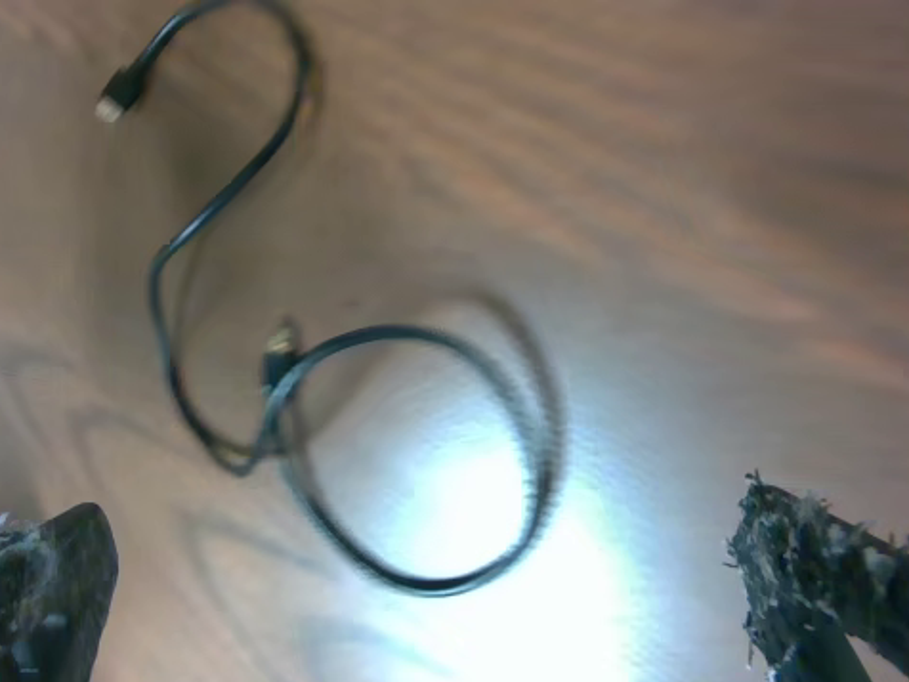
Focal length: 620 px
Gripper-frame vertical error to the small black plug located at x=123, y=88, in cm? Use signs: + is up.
5.7
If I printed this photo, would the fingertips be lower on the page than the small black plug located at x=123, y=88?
yes
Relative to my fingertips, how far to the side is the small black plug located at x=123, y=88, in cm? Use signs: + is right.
-16.2
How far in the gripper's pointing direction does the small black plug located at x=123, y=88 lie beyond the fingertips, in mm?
299
